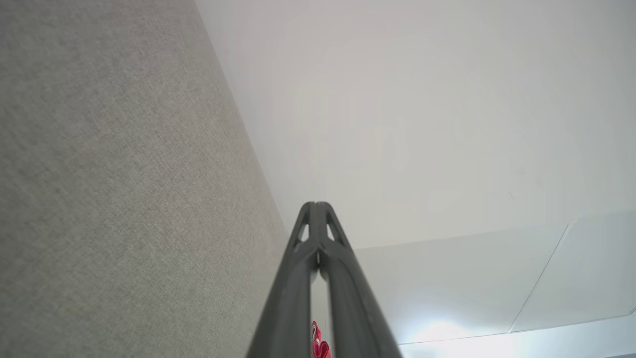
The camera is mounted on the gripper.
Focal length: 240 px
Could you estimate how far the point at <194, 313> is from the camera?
8.2 inches.
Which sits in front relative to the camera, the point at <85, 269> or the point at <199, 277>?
The point at <85, 269>.
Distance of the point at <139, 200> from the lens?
7.2 inches.
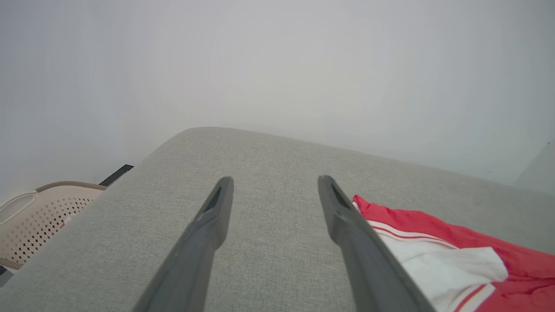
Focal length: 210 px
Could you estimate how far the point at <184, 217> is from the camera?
10.8 inches.
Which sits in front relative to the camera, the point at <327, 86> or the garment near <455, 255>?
The garment near <455, 255>.
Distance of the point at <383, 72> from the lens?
21.6 inches.
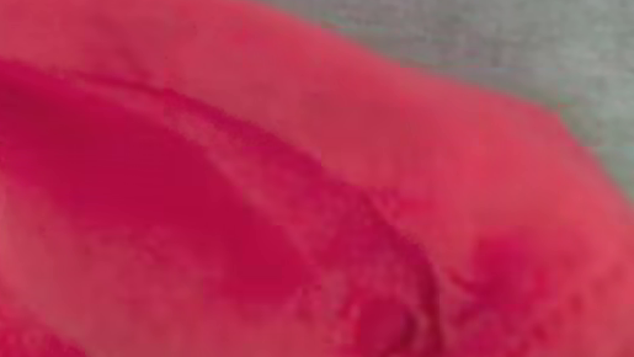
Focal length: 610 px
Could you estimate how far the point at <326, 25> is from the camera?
3.6 inches.
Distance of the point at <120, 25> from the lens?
3.2 inches.
